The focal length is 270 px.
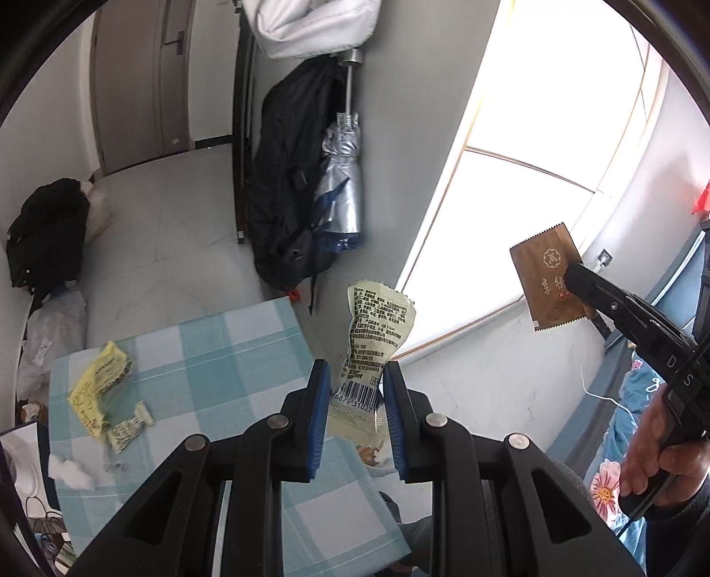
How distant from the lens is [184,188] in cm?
132.1

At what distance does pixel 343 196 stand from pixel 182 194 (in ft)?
4.63

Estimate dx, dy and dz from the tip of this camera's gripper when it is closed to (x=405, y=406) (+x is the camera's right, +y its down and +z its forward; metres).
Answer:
(0.018, 0.001, -0.044)

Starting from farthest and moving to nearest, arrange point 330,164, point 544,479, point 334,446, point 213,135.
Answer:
point 213,135, point 330,164, point 334,446, point 544,479

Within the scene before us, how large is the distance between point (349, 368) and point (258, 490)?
0.07m

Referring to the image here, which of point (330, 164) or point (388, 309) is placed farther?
point (330, 164)

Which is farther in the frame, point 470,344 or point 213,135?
point 213,135

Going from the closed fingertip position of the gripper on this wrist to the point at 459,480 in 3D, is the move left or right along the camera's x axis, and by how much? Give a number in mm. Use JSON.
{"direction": "right", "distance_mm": 26}

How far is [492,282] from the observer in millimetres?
658

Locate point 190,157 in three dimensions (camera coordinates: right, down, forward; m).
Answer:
(-1.264, -1.111, 1.611)

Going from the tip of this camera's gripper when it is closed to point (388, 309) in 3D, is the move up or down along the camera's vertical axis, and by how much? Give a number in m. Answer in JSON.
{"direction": "up", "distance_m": 0.031}

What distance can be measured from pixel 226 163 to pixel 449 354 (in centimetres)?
181.5

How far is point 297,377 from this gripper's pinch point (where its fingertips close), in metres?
0.22

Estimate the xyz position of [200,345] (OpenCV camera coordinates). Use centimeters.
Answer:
(-20.7, 5.8, 32.4)

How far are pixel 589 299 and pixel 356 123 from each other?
390mm

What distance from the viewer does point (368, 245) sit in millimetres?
454

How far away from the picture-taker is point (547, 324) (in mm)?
148

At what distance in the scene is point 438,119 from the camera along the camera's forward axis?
246mm

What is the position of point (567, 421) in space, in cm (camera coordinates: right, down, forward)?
(88.3, 49.5, 79.2)

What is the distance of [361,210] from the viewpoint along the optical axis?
41.9cm

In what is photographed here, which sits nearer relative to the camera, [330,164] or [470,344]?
[330,164]

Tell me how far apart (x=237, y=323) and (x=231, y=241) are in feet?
2.82

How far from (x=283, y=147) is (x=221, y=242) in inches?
34.35

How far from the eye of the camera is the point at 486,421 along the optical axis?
772 millimetres

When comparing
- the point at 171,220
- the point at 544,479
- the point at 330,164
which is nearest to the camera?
the point at 544,479

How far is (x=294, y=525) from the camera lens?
0.21 metres

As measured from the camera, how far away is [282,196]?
40.6 cm
